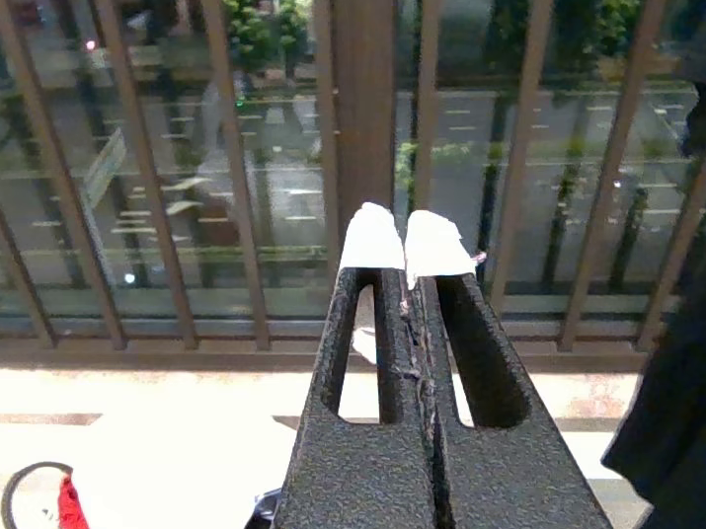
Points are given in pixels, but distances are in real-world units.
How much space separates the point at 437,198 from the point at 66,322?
2.262ft

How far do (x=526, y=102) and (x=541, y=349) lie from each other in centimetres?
46.4

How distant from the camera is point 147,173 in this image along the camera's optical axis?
0.893 m

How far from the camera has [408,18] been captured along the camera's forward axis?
0.741 meters

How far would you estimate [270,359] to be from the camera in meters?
1.114

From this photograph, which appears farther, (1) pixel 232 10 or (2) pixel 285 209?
(2) pixel 285 209

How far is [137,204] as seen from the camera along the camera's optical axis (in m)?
0.946

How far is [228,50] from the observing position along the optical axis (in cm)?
77.7

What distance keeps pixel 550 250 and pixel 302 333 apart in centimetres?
43.4

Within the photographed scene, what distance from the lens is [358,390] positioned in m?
1.109

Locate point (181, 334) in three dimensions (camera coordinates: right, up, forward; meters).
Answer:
(-0.301, -0.121, 1.128)

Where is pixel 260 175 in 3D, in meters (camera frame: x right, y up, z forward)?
(-0.131, 0.126, 0.903)

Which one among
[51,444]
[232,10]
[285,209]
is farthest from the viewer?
[51,444]

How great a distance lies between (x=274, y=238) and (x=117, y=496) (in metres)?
0.415

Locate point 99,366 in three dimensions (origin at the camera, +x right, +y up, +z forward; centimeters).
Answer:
(-45.3, -18.1, 114.6)

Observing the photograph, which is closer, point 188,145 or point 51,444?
point 188,145

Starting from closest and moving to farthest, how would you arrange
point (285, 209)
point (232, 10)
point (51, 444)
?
1. point (232, 10)
2. point (285, 209)
3. point (51, 444)

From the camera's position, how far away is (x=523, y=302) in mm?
1051

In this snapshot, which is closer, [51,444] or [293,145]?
[293,145]

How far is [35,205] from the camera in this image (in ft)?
3.112

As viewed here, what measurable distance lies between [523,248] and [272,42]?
47.3 cm

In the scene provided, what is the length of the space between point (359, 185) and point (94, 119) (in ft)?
1.200

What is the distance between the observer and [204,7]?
0.737 meters
